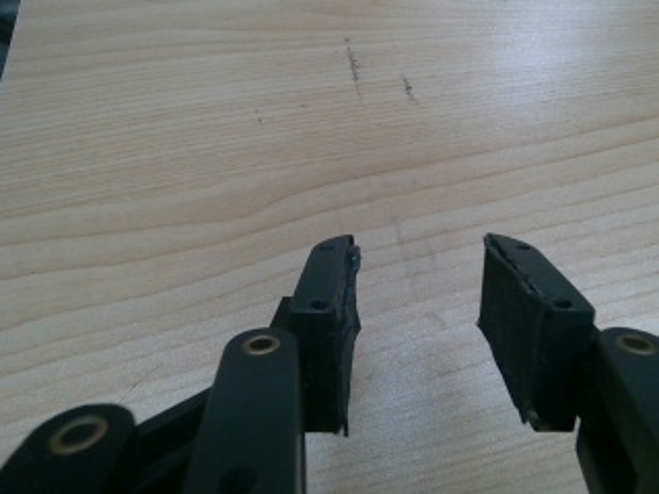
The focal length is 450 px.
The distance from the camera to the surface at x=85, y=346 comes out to 14.1 centimetres.
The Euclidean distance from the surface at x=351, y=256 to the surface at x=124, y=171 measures 11.1 centimetres.
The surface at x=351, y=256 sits 10.4 centimetres from the camera.
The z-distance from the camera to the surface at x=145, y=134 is 18.2 centimetres.
